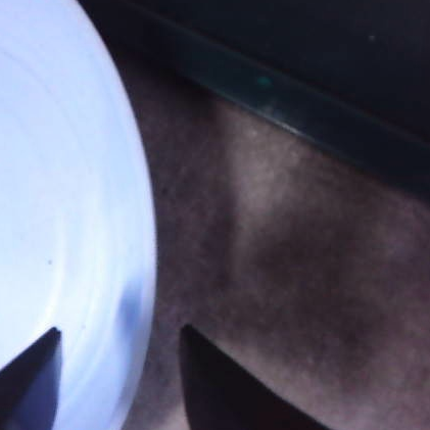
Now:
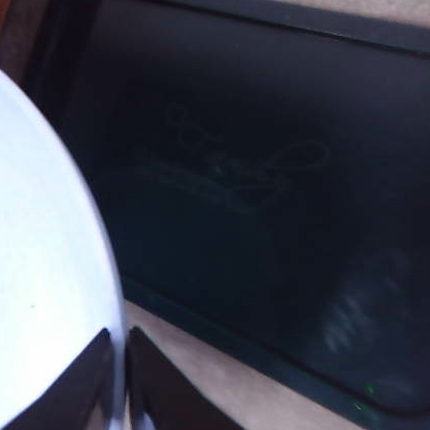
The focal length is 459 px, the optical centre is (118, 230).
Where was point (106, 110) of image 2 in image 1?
out of view
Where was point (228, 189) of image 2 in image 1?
out of view
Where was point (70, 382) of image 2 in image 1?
on the gripper
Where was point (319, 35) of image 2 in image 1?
out of view
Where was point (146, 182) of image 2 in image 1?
out of view
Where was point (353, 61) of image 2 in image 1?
out of view
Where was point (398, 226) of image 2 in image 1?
out of view
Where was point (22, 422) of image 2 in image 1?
on the gripper
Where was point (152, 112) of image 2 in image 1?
out of view
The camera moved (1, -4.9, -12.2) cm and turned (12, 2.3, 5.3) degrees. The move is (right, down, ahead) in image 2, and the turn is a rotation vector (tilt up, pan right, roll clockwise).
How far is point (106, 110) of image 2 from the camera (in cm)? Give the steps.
Match in image 1: out of view, so can't triangulate
Estimated depth ≈ 25.9 cm
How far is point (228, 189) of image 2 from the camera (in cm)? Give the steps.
Match in image 1: out of view, so can't triangulate
Estimated depth ≈ 22.6 cm
